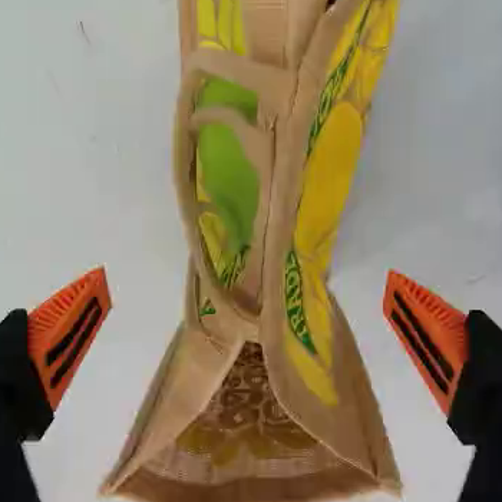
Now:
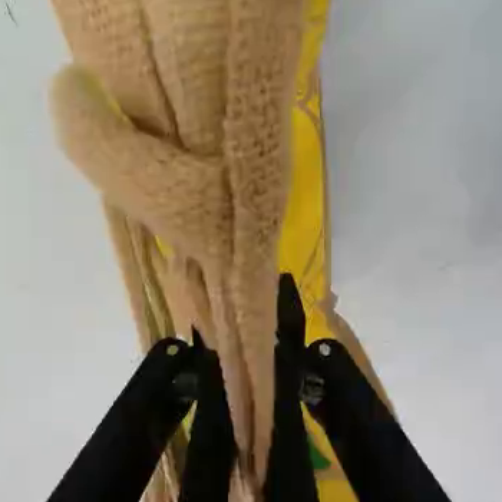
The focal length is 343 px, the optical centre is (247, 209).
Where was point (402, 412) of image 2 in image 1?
[423, 414]
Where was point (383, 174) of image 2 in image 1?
[422, 187]
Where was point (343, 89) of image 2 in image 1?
[389, 106]
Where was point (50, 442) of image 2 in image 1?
[90, 419]
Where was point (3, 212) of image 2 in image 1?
[65, 209]
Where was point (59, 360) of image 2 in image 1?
[104, 345]
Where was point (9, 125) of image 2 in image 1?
[76, 130]
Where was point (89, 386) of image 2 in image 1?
[129, 370]
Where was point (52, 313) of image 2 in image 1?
hidden
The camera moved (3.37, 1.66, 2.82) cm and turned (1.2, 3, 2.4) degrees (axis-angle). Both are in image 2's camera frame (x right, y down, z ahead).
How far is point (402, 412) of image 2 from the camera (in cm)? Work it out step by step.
Match in image 1: (423, 414)
Lens distortion: small
Without the rotation = (423, 414) rotated by (-1.2, -3, -2.4) degrees = (411, 411)
Shift in x = 411 - 402 = 9 px, too small to triangulate
Estimated depth: about 67.8 cm
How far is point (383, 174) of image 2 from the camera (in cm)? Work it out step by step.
Match in image 1: (422, 187)
Lens distortion: small
Without the rotation = (422, 187) rotated by (-1.2, -3, -2.4) degrees = (399, 188)
Shift in x = 399 - 383 = 16 px
Pixels from centre = 399 - 247 = 152 px
Depth = (focal length * move right - pixels from centre * move ahead) / shift = (343 * 3.37 - 152 * 2.82) / 16 = (1155.91 - 428.64) / 16 = 727.27 / 16 = 45.5 cm
